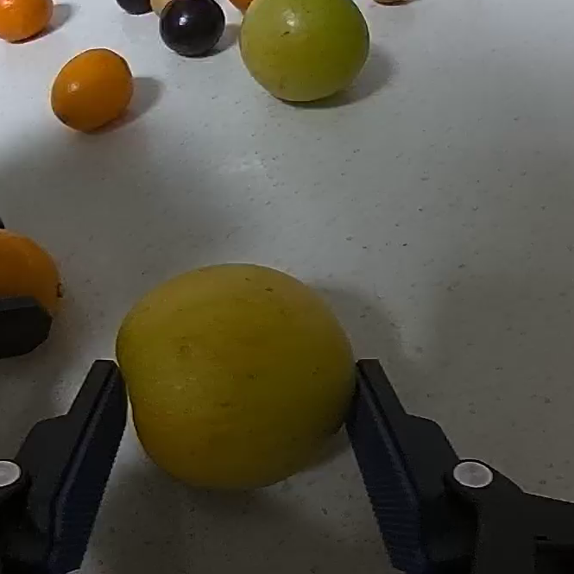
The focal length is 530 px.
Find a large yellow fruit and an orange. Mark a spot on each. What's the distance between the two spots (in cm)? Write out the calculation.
Large yellow fruit: pixel (234, 361), depth ≈ 9.3 cm
Orange: pixel (90, 92), depth ≈ 19.7 cm
Difference in the image plane ≈ 9.5 cm
Depth difference = 19.7 - 9.3 = 10.4 cm
Straight-line distance = √(difference in the image plane² + depth difference²) = √(9.5² + 10.4²) = 14.1 cm
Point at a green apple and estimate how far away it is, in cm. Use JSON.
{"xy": [305, 38], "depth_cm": 17.9}
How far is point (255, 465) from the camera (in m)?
0.10
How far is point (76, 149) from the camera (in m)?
0.21
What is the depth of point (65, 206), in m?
0.19
